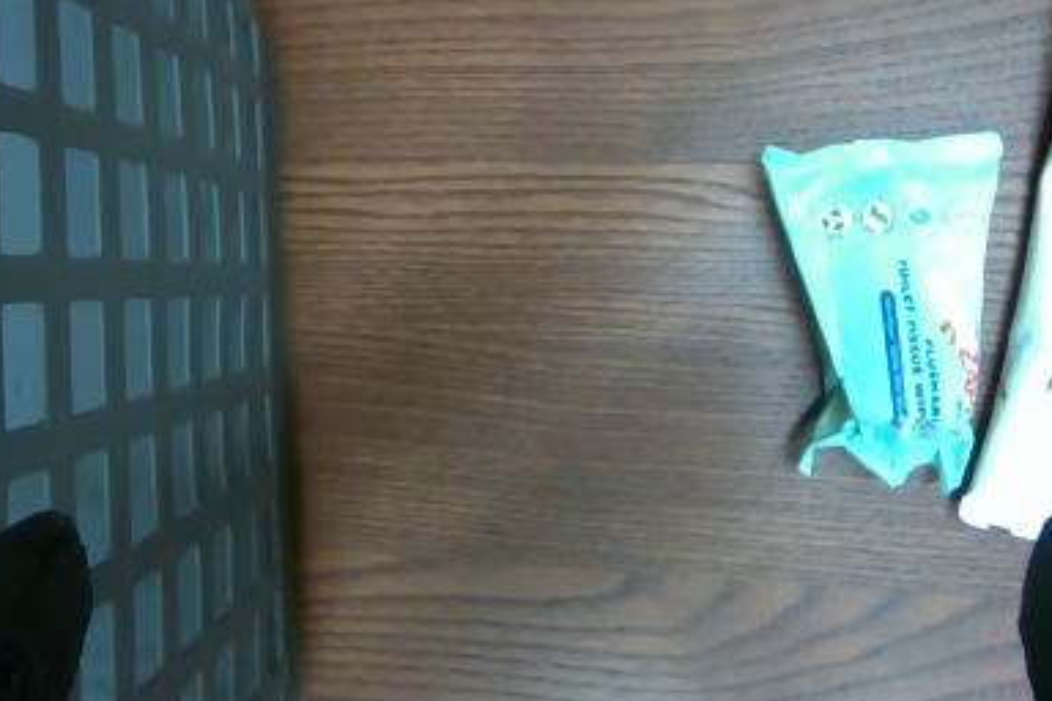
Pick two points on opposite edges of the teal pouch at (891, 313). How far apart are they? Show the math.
Physical span ≈ 12.3 cm
Edge pixels: (881, 139), (901, 484)
Apparent span = √((901 - 881)² + (484 - 139)²) = 346 px
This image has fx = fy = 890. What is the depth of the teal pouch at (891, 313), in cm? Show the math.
Distance from the camera = focal length · physical span / apparent span = 890 · 12.3 / 346 = 31.6 cm
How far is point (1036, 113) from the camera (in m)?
0.335
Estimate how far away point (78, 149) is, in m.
0.214
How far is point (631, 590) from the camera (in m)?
0.353
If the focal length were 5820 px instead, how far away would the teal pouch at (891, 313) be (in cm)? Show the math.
Distance from the camera = focal length · physical span / apparent span = 5820 · 12.3 / 346 = 206.9 cm
